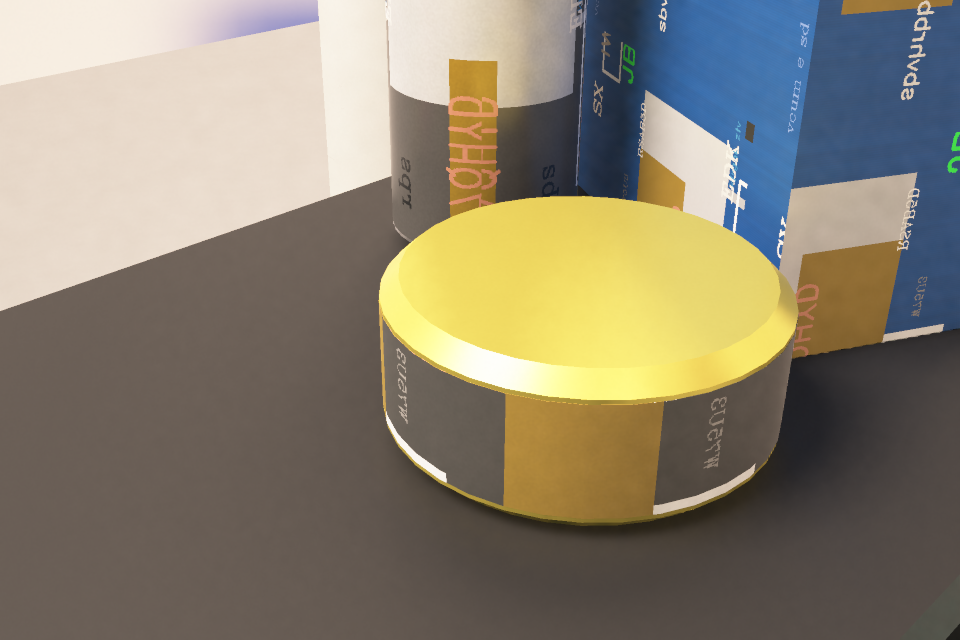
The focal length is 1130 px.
the can at 585,358 depth estimate - 0.20 meters
lens-to-spot at 466,41 distance - 0.28 meters
sensor-to-spot at 34,284 distance - 3.03 meters
